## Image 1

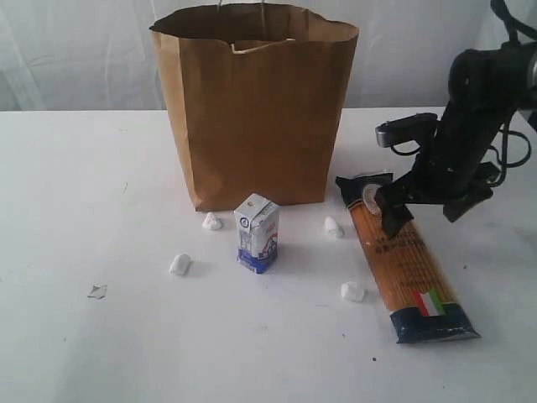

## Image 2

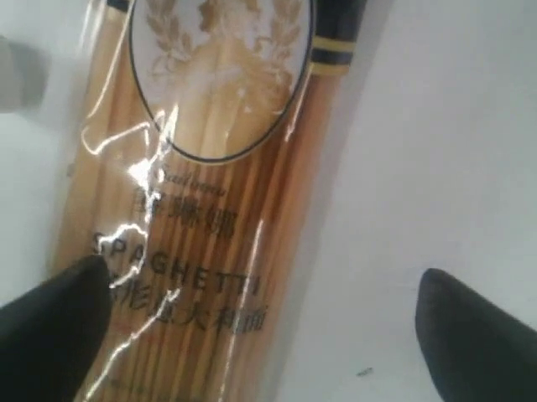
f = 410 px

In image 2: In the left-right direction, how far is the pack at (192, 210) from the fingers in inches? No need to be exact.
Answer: 1 left
